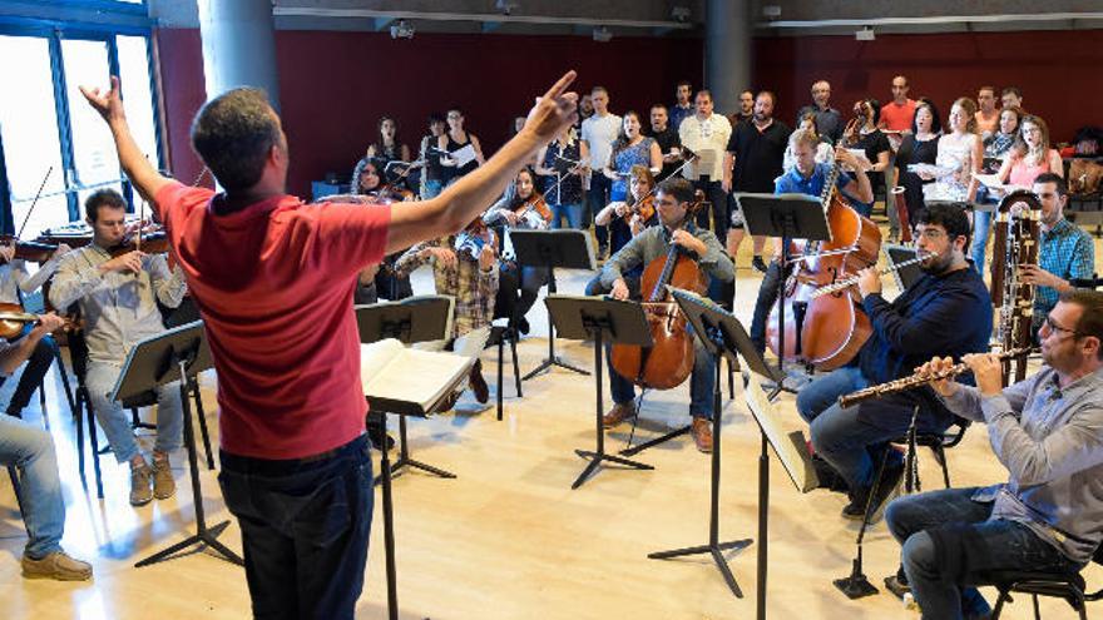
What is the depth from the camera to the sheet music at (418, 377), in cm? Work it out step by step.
Edge pixels: (360, 356), (467, 381)
Actual size parallel to the image plane ≈ 31.9 cm
Size in the image = √((467 - 360)² + (381 - 356)²) = 110 px
Focal length ≈ 1040 px
Distance from the camera = focal length · actual size / size in the image = 1040 · 31.9 / 110 = 301.6 cm
